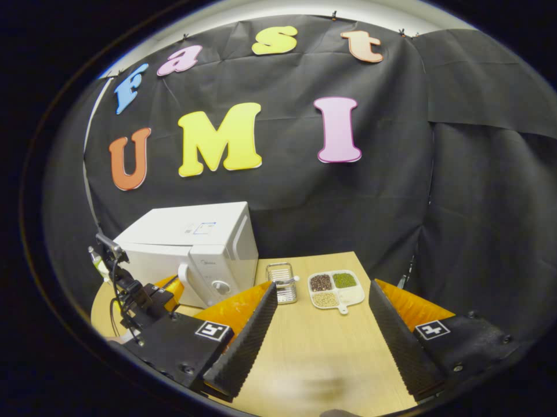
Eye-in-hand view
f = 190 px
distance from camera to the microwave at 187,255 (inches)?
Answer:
Approximately 14.4 inches.
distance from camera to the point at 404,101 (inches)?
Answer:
Approximately 21.9 inches.
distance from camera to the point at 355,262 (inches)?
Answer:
Approximately 24.2 inches.
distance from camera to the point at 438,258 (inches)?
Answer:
Approximately 23.6 inches.
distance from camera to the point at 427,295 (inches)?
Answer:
Approximately 24.7 inches.
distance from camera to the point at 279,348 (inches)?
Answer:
Approximately 12.7 inches.
